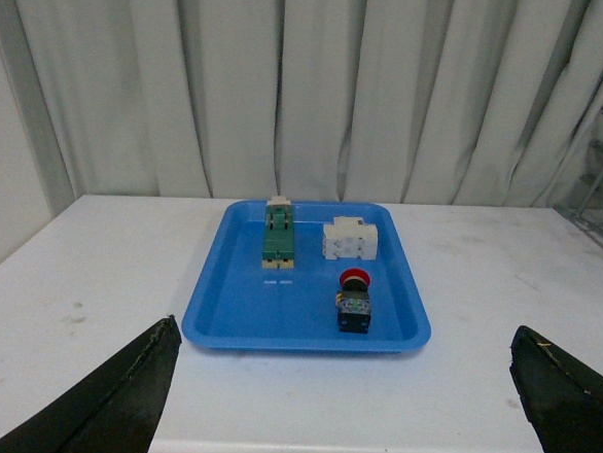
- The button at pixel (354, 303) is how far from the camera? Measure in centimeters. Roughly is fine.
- Approximately 47 centimeters.
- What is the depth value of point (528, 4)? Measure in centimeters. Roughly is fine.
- 55 centimeters.
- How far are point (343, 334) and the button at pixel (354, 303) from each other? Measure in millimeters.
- Straight line: 38 millimeters.
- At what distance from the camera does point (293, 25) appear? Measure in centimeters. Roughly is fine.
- I'd estimate 58 centimeters.
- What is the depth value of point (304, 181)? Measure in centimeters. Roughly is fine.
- It's 73 centimeters away.
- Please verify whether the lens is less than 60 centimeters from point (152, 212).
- no
